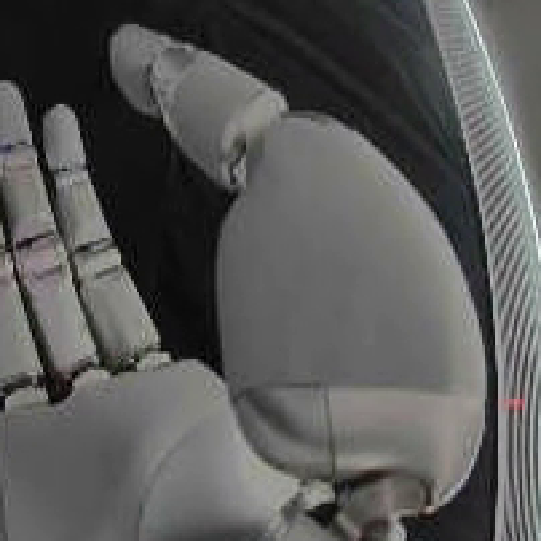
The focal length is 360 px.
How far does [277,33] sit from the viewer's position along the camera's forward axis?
3.253ft

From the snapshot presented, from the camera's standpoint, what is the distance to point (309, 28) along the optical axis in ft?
3.60

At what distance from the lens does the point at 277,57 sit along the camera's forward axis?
38.08 inches

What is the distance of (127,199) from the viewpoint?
0.61 m

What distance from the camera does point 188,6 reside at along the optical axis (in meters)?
0.80

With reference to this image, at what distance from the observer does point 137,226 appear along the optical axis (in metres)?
0.61

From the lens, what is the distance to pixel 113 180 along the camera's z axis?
598 mm
